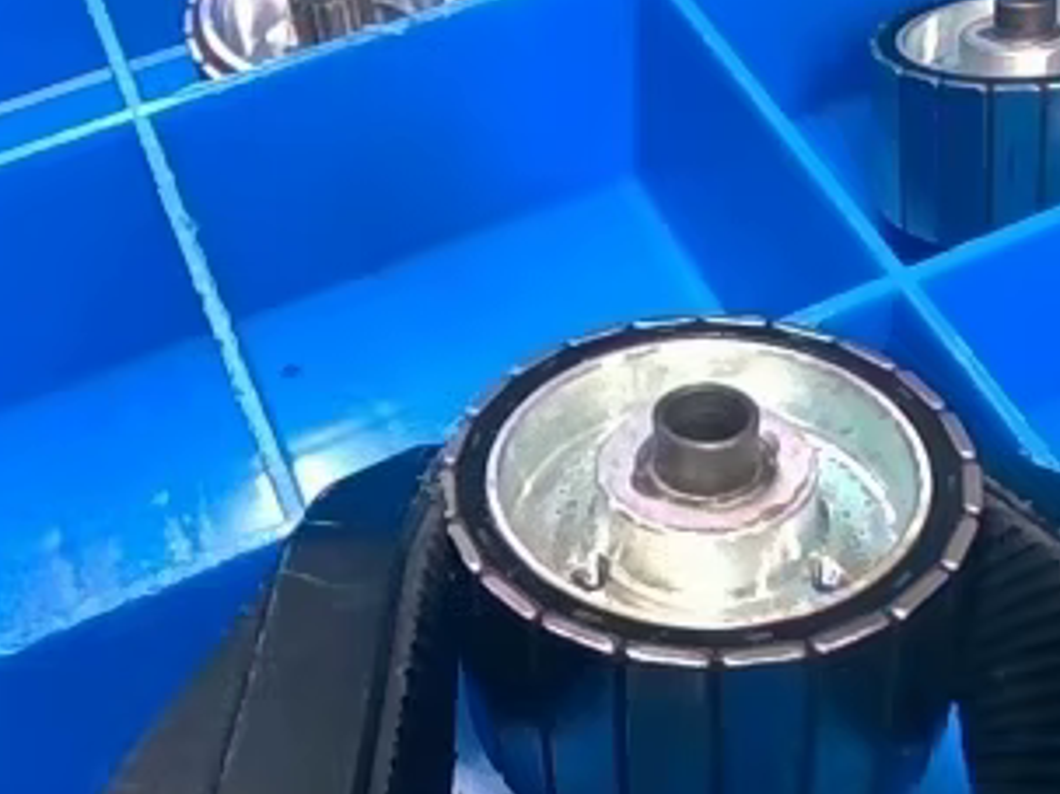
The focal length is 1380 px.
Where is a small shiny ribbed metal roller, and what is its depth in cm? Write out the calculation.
Location: (708, 512)
Endpoints: (465, 621), (965, 562)
Apparent span = sqrt((965 - 465)**2 + (621 - 562)**2) = 503 px
Real span ~ 3.1 cm
Distance from the camera = focal length * real span / apparent span = 1380 * 3.1 / 503 = 8.5 cm
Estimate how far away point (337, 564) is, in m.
0.08
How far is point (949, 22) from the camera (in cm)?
16.4
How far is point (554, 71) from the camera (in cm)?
15.8
